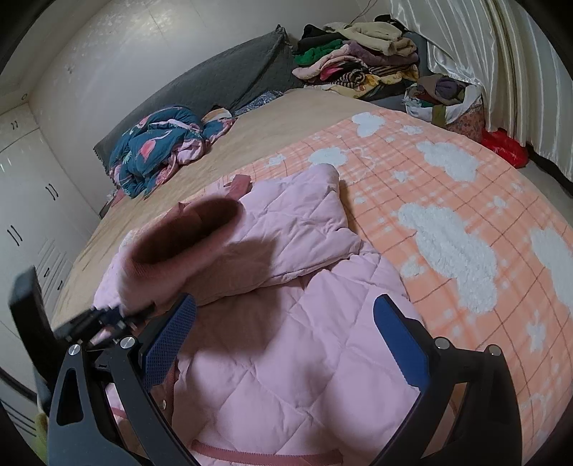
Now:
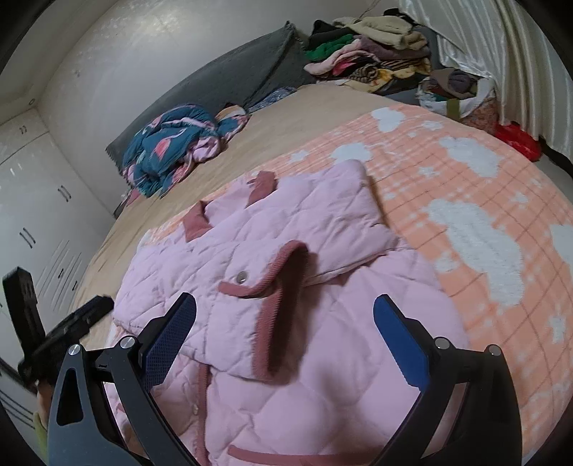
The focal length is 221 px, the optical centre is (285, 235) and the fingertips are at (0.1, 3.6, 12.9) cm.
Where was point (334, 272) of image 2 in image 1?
[293, 273]
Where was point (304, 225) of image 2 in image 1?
[269, 227]
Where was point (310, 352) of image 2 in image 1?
[268, 353]
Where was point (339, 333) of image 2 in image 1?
[297, 335]
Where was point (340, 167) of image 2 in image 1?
[311, 171]
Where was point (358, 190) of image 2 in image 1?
[325, 194]
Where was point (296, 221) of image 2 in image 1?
[262, 223]
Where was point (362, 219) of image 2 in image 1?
[327, 223]
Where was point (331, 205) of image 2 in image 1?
[296, 209]
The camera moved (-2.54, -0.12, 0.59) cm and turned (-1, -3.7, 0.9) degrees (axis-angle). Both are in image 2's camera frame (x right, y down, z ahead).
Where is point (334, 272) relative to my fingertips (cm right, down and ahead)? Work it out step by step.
Same point in image 1: (293, 273)
Lens distortion: small
Corrected for the turn = (293, 273) rotated by (1, 3.7, -0.9) degrees = (308, 269)
Shift in x = 308 - 334 = -26 px
Pixels from centre = 308 - 285 = 23 px
Depth = (focal length · move right - pixels from centre · move ahead) / shift = (221 · (-2.54) - 23 · 0.59) / (-26) = (-561.34 - 13.57) / (-26) = -574.91 / (-26) = 22.1 cm
Right of the camera = (x - centre x) · depth / focal length = (334 - 285) · 22.1 / 221 = 4.9 cm
Down from the camera = (y - centre y) · depth / focal length = (272 - 235) · 22.1 / 221 = 3.7 cm
From the fingertips = (right, down, depth) - fingertips = (4.9, 3.7, 22.1) - (0.1, 3.6, 12.9) = (4.8, 0.1, 9.2) cm
Between the fingers? no
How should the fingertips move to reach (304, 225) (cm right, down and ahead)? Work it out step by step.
Same point in image 1: (269, 227)
Lens distortion: small
Corrected for the turn = (269, 227) rotated by (1, 3.7, -0.9) degrees = (283, 223)
Shift in x = 283 - 304 = -21 px
Pixels from centre = 283 - 285 = -2 px
Depth = (focal length · move right - pixels from centre · move ahead) / shift = (221 · (-2.54) - (-2) · 0.59) / (-21) = (-561.34 - (-1.18)) / (-21) = -560.16 / (-21) = 26.7 cm
Right of the camera = (x - centre x) · depth / focal length = (304 - 285) · 26.7 / 221 = 2.3 cm
Down from the camera = (y - centre y) · depth / focal length = (225 - 235) · 26.7 / 221 = -1.2 cm
From the fingertips = (right, down, depth) - fingertips = (2.3, -1.2, 26.7) - (0.1, 3.6, 12.9) = (2.2, -4.8, 13.8) cm
Between the fingers? no
